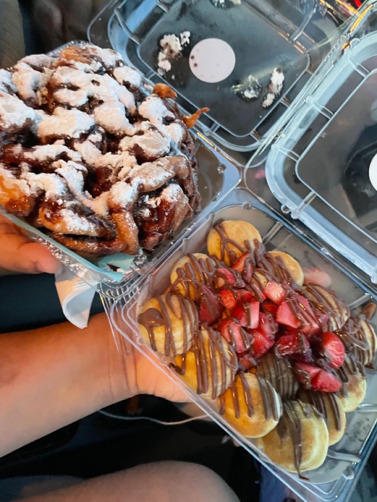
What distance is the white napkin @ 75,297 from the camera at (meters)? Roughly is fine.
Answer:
0.40 metres
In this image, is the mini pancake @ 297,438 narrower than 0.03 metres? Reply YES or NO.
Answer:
NO
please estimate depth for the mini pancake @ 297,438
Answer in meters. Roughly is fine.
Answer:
0.37 metres
